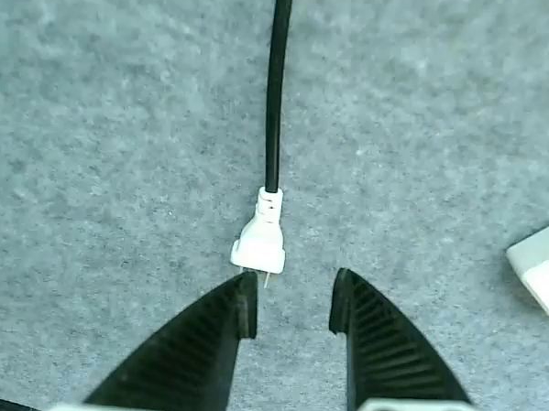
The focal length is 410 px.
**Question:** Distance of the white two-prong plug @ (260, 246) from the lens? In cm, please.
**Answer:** 17.7 centimeters.

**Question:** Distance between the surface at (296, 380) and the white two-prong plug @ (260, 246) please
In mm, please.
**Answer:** 103 millimeters.

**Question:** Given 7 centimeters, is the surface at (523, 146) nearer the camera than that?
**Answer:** No.

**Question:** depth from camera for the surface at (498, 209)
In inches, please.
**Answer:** 6.8 inches.

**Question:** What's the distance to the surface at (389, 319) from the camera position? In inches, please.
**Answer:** 4.1 inches.

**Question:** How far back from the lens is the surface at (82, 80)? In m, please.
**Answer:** 0.158 meters.

